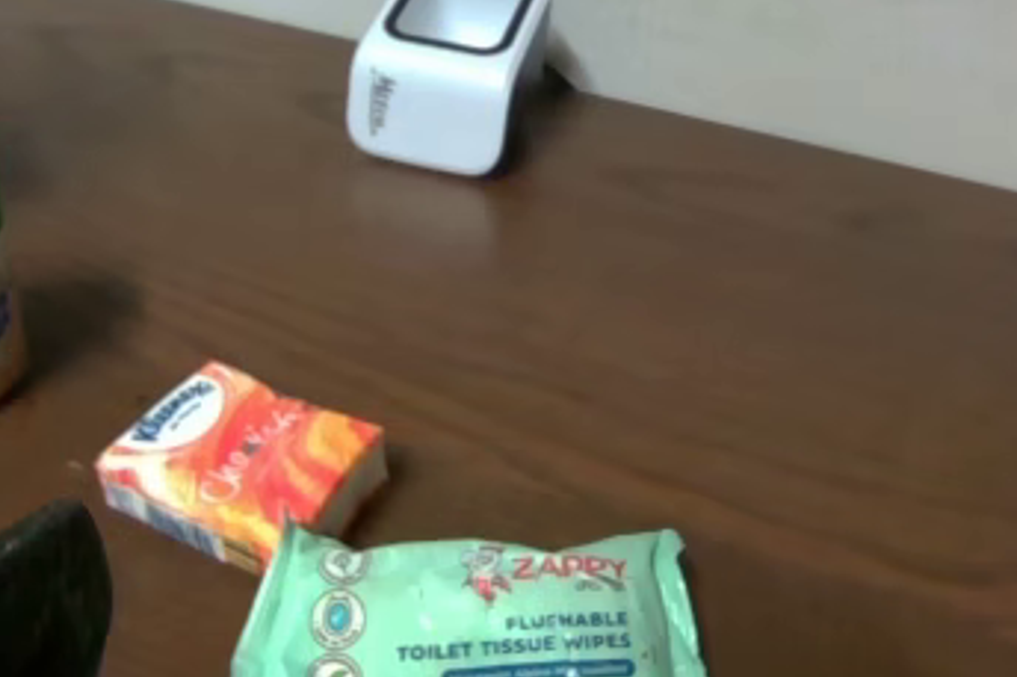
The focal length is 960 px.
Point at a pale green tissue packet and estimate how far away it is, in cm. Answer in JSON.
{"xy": [456, 645], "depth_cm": 24.1}
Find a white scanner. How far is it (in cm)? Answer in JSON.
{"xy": [450, 48], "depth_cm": 50.5}
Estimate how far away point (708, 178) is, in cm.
55.0
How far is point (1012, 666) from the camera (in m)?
0.289
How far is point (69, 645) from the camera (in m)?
0.089
